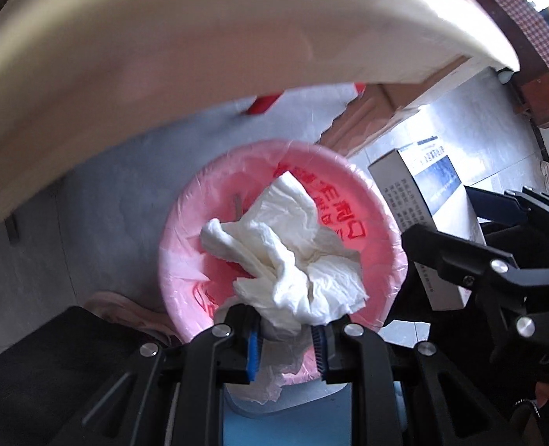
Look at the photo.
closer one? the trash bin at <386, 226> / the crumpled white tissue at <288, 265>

the crumpled white tissue

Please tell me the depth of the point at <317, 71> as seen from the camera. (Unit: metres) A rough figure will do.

approx. 0.14 m

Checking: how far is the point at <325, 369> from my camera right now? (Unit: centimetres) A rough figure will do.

approx. 6 cm

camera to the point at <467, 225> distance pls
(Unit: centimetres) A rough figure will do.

approx. 10 cm

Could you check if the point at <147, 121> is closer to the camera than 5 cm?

no

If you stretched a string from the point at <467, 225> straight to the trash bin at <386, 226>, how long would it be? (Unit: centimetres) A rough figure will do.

approx. 15 cm

